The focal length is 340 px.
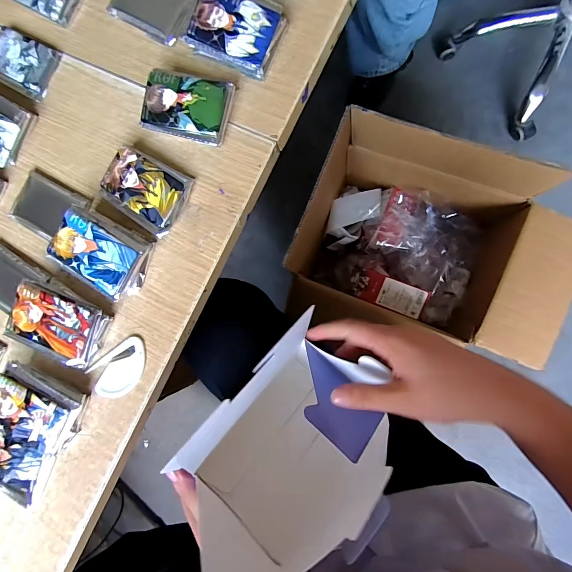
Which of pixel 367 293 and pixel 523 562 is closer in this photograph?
pixel 523 562

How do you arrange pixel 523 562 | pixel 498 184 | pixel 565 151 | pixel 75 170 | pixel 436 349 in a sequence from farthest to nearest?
pixel 565 151 > pixel 498 184 > pixel 75 170 > pixel 523 562 > pixel 436 349

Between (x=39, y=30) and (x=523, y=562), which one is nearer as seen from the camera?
(x=523, y=562)

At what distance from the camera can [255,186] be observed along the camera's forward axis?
1.201 ft

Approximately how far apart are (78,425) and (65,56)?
0.434m

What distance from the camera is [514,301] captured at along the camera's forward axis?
60.6 centimetres

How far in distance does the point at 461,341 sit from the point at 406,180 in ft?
1.159

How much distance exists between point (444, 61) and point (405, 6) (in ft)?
1.513

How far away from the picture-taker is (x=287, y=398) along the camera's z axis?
0.416 metres

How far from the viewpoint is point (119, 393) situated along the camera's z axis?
0.363m

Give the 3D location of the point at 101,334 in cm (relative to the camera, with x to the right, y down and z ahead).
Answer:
(-20.0, 5.3, 37.0)

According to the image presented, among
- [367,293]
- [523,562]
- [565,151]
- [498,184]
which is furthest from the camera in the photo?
[565,151]

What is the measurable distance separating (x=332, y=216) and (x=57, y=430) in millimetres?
616

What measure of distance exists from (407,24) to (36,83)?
69.5 cm

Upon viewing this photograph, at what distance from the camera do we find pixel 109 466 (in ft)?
1.178

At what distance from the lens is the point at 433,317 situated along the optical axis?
76.2 centimetres

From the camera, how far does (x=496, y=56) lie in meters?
1.023

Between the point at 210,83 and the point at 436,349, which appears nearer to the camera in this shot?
the point at 436,349

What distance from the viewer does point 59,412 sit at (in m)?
0.342

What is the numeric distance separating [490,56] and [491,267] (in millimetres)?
777

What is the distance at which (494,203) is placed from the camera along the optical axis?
65.3 centimetres

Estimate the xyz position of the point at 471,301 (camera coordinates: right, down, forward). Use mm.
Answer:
(377, 31, 694)

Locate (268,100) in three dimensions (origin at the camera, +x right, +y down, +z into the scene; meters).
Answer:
(-0.019, -0.200, 0.369)
